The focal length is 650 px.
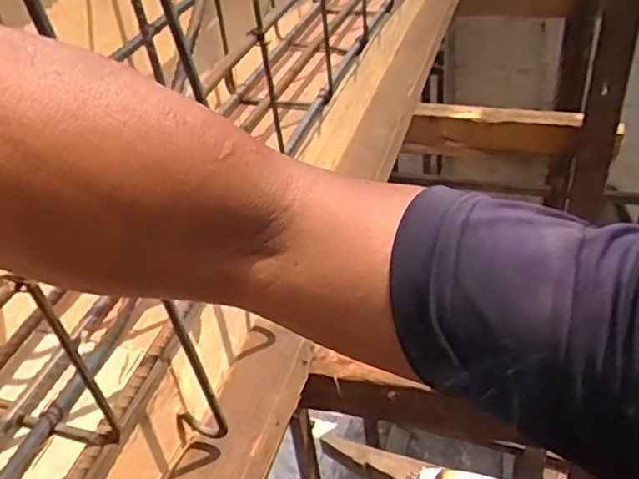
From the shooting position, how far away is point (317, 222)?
0.834 feet

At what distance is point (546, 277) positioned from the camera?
23.6 cm

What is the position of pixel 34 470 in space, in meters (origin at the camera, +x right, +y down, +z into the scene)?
(-0.202, 0.164, 0.461)

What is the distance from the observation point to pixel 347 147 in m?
1.007

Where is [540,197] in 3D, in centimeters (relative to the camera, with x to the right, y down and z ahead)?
(87.9, -16.7, 257.4)

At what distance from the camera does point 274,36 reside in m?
1.049

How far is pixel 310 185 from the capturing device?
26.5 centimetres

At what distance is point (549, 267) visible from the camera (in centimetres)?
23.7

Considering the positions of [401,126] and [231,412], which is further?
[401,126]

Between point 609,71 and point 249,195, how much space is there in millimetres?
917

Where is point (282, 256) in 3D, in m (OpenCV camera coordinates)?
(-0.015, 0.007, 0.258)

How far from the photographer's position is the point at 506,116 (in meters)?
1.161

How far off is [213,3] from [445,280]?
0.692m

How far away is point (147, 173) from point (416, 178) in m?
2.656

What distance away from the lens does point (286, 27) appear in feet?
4.102

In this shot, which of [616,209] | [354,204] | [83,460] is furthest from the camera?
[616,209]

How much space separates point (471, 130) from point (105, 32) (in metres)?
0.736

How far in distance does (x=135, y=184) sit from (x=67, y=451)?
1.070 ft

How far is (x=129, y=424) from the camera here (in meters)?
0.481

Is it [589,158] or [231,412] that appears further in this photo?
[589,158]

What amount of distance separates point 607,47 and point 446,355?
34.55 inches

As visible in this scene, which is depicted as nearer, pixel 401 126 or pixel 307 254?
pixel 307 254

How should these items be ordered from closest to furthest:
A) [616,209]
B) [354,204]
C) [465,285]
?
[465,285] → [354,204] → [616,209]
